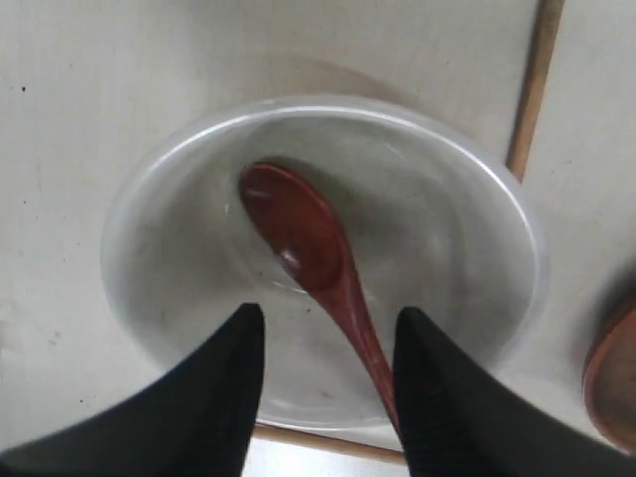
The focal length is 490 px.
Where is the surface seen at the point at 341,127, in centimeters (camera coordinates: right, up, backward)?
(0.8, 3.0, -16.2)

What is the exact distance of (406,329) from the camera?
0.105 m

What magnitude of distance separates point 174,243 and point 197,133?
6.1cm

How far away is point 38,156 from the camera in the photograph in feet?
0.598

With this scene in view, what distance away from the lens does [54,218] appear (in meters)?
0.198

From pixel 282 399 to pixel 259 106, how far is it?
4.76 inches

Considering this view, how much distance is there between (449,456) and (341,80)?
11.9cm

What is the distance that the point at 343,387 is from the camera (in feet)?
0.625

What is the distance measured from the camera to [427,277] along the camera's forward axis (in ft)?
0.613

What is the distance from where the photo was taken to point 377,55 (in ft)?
0.512

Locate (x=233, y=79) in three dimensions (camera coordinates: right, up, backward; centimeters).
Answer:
(-2.8, 4.6, -16.2)

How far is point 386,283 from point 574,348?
0.344 ft

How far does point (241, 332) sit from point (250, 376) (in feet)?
0.034

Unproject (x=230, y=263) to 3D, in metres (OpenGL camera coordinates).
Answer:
(-0.034, -0.018, -0.192)

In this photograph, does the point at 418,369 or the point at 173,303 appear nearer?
the point at 418,369

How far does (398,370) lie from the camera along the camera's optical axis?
0.112m

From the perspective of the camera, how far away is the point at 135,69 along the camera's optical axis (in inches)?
6.37

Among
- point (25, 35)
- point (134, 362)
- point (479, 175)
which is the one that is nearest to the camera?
point (479, 175)

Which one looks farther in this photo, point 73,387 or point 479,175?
point 73,387

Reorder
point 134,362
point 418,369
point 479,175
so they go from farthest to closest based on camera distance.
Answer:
point 134,362 > point 479,175 > point 418,369

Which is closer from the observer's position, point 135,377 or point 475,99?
point 475,99

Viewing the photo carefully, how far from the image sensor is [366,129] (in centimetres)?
16.1

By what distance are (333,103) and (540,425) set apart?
0.250 feet
